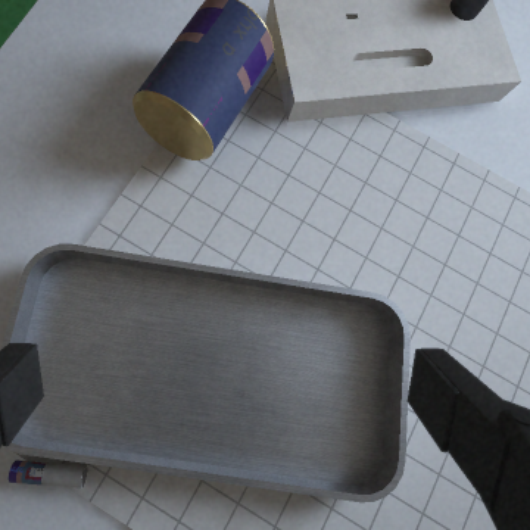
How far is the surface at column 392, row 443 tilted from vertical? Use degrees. 1
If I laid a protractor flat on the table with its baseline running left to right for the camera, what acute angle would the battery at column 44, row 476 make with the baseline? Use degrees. 4
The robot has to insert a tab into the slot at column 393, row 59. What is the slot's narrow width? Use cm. 1.8
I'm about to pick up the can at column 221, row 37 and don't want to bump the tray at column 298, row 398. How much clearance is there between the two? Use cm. 8.9
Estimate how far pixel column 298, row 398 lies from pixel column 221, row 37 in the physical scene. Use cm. 27.9
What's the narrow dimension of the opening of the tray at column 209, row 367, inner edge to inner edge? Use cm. 13.7
